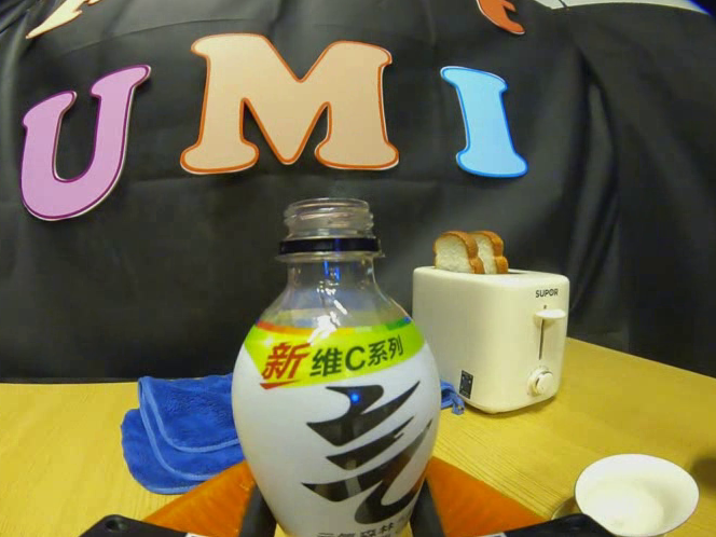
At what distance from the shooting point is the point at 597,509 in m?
0.111

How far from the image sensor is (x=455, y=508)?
80mm

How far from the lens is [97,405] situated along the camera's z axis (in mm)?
329

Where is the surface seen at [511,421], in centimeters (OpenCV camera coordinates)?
(17.9, 19.2, 33.1)

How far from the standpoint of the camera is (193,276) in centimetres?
55.7

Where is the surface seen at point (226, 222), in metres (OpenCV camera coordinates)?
(-0.225, -0.095, 0.567)

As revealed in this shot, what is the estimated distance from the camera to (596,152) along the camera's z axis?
78.7 centimetres

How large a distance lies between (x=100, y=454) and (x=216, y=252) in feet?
1.362

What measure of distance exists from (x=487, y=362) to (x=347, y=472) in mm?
340

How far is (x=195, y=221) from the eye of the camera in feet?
1.801

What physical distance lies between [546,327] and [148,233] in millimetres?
629

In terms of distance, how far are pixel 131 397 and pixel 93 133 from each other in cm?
54.6

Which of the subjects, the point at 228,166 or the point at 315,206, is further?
the point at 228,166

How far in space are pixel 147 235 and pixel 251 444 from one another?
0.572 m

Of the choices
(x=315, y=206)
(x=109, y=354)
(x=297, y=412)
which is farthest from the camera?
(x=109, y=354)

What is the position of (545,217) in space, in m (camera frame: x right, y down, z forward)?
(0.446, -0.151, 0.738)

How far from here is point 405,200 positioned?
66.7cm

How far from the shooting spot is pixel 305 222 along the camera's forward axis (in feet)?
0.312

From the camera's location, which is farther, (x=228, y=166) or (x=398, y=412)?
(x=228, y=166)

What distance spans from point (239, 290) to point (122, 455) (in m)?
0.386

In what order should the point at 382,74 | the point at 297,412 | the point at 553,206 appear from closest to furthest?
the point at 297,412 < the point at 382,74 < the point at 553,206

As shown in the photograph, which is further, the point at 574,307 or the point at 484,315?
the point at 574,307

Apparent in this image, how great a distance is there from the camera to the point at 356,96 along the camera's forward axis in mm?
608
